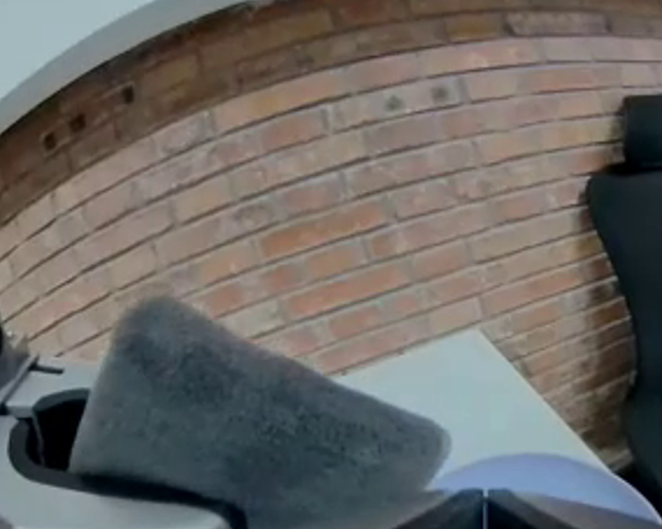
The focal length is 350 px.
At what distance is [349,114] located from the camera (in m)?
0.616

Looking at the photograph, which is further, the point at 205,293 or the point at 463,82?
the point at 205,293

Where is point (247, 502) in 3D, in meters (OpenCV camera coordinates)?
(-0.034, 0.077, 0.109)

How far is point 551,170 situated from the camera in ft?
1.943

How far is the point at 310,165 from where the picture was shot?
636 millimetres

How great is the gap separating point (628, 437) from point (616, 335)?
1.272ft

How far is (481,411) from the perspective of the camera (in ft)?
1.340

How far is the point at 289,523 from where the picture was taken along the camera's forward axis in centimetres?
11.2

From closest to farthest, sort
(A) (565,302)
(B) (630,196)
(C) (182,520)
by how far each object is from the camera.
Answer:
(C) (182,520), (B) (630,196), (A) (565,302)

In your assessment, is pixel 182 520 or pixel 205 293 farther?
pixel 205 293

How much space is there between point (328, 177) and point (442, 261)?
0.834 ft

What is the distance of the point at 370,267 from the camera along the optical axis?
0.654m

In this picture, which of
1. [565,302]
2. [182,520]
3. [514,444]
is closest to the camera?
[182,520]

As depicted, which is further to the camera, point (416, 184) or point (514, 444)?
point (416, 184)

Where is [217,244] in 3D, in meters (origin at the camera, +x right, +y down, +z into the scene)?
(-0.204, -0.036, 0.673)

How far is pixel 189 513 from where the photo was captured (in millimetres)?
105

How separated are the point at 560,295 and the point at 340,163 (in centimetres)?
52.0

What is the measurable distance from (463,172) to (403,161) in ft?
0.370

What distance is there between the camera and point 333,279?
0.663 meters

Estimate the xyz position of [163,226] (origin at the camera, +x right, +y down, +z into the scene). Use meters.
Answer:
(-0.304, -0.071, 0.675)

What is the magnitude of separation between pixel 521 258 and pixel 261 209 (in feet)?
1.628

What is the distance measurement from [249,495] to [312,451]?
0.099 feet

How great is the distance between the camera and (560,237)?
60.9 centimetres
